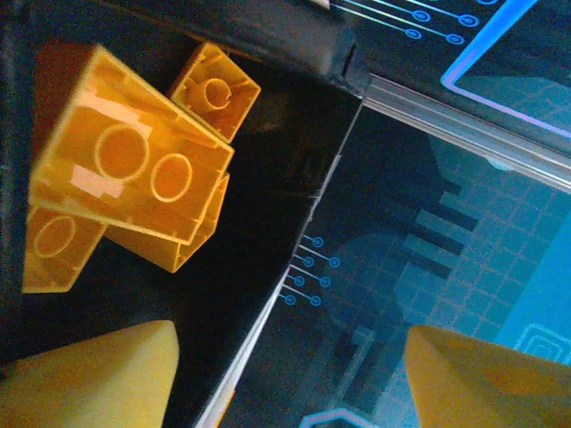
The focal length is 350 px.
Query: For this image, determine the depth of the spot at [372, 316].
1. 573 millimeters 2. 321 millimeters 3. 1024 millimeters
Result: 1
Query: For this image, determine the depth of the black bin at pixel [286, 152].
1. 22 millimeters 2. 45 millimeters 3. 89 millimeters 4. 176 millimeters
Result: 4
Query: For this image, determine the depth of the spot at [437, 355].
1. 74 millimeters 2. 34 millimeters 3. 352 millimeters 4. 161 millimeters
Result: 1
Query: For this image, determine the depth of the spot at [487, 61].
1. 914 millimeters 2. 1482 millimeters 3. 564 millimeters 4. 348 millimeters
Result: 4
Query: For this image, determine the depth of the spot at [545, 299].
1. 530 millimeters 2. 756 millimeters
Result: 1
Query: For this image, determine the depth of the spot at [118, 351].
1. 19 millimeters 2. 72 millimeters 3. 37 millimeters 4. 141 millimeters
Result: 2
